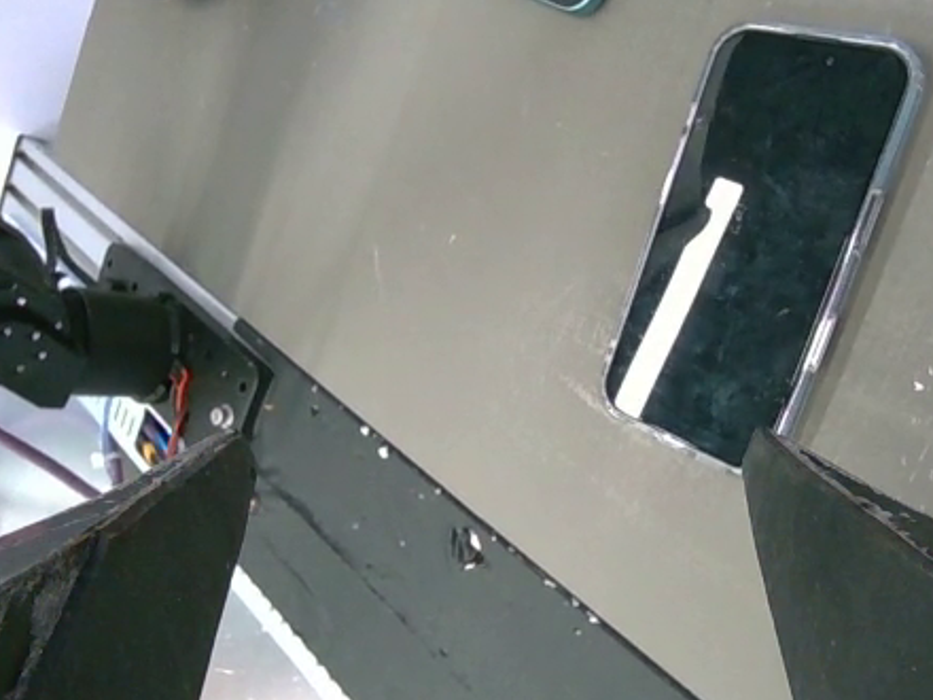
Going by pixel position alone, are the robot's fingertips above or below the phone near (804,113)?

below

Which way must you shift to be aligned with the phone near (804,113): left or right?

right

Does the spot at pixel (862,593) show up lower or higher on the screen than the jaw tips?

lower

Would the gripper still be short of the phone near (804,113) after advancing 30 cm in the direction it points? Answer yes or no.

no

